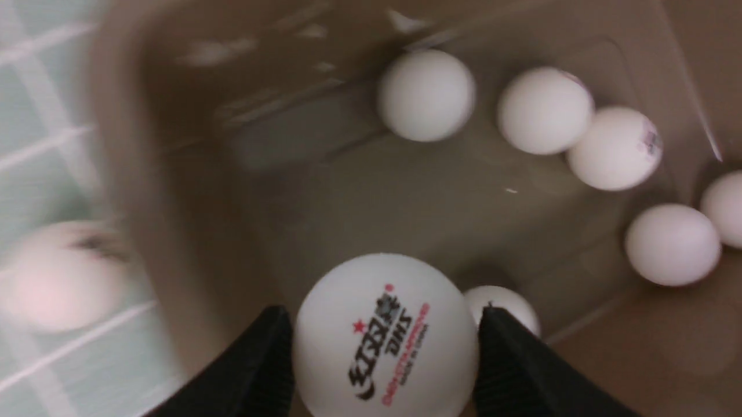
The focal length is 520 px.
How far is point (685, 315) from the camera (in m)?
0.246
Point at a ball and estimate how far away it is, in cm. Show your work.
Position in the image: (385, 349)
Endpoints: (294, 335), (476, 335)
Span in pixels = 476 - 294 = 182 px
True span: about 3.7 cm
Depth = focal length * true span / span in pixels = 520 * 3.7 / 182 = 10.6 cm
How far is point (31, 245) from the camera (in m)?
0.205
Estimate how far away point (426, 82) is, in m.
0.222
